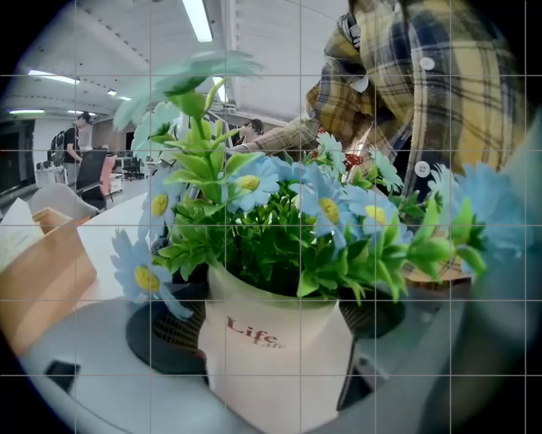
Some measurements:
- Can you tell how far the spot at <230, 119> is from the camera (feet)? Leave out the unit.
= 12.0
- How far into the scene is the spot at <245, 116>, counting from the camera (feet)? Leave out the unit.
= 12.1
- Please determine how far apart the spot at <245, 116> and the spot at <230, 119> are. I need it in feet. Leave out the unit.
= 1.7
